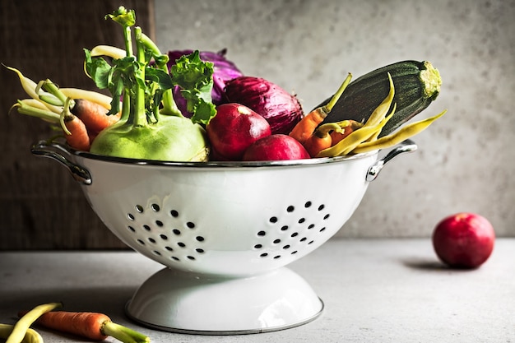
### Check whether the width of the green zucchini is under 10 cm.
yes

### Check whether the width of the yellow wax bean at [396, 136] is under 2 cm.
yes

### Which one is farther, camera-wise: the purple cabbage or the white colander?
the purple cabbage

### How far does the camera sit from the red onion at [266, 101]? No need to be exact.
92 cm

